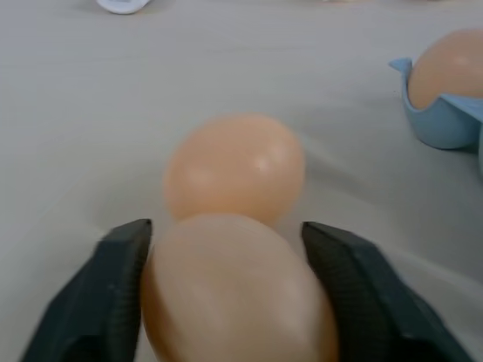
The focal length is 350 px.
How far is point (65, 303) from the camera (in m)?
0.06
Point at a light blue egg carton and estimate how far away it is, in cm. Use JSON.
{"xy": [445, 124], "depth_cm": 14.6}
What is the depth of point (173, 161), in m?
0.12
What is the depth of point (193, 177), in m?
0.10
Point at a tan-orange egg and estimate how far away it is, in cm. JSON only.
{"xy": [240, 323], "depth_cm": 6.7}
